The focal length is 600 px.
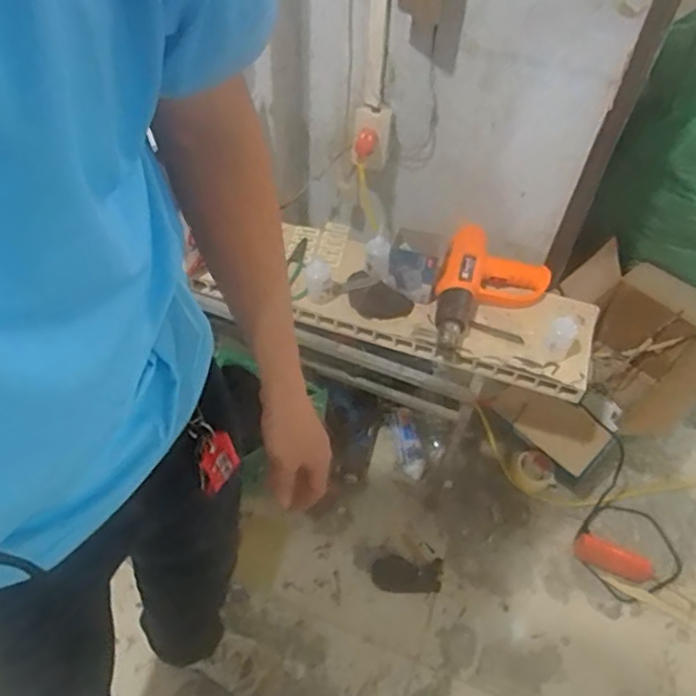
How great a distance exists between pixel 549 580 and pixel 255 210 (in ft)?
3.827

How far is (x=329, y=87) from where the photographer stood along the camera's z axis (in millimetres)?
1107

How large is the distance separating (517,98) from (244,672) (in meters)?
1.166

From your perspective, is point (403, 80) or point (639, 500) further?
point (639, 500)

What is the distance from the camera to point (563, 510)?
139.9cm

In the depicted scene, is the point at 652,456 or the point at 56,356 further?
the point at 652,456

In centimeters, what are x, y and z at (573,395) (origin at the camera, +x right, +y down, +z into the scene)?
(38.8, 8.2, 102.2)

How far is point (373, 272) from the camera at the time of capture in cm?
112.9

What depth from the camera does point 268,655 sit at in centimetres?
119.5

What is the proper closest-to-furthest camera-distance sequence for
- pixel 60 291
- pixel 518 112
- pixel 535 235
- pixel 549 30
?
pixel 60 291 < pixel 549 30 < pixel 518 112 < pixel 535 235

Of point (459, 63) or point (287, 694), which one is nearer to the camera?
point (459, 63)

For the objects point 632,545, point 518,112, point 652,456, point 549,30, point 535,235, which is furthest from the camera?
point 652,456

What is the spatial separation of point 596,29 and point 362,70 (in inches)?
14.89

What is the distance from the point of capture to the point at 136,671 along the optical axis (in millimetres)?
1172

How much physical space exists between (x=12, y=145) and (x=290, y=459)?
0.405 metres

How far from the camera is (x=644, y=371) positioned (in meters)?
1.611

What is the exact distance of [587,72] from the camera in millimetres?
945

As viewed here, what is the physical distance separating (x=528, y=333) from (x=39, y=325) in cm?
90.5

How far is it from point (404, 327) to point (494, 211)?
31.0cm

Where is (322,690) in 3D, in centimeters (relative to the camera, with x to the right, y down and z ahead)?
(-5.2, 68.3, 118.6)

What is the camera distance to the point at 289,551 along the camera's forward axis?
4.453 feet

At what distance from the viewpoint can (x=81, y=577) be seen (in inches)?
25.18

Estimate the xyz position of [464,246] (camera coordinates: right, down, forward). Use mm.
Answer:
(224, -194, 1142)
